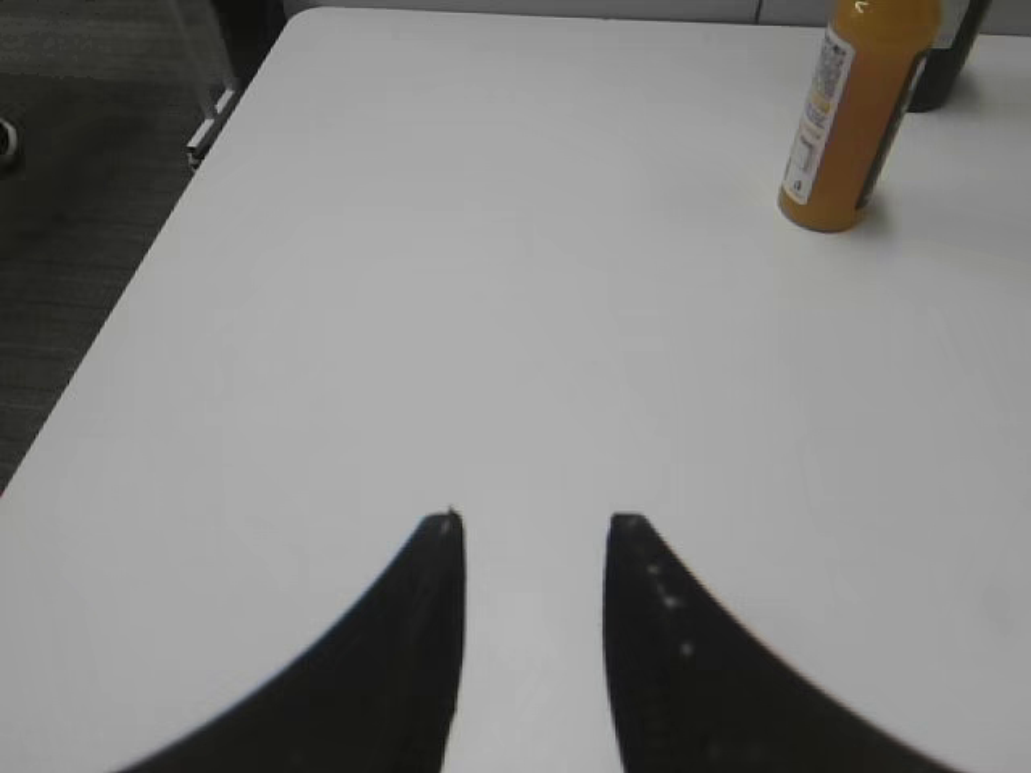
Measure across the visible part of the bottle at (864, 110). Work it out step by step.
Physical size ~ 5.0 cm
Edges: (811, 90), (898, 124)
Apparent size = sqrt((898 - 811)**2 + (124 - 90)**2) = 93 px
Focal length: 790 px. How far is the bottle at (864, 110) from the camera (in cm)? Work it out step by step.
Depth = focal length * physical size / apparent size = 790 * 5.0 / 93 = 42.5 cm
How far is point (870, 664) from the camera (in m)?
0.33
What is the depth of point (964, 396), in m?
0.41
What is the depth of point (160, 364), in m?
0.46
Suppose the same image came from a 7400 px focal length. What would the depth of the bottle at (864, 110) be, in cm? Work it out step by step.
Depth = focal length * physical size / apparent size = 7400 * 5.0 / 93 = 397.8 cm
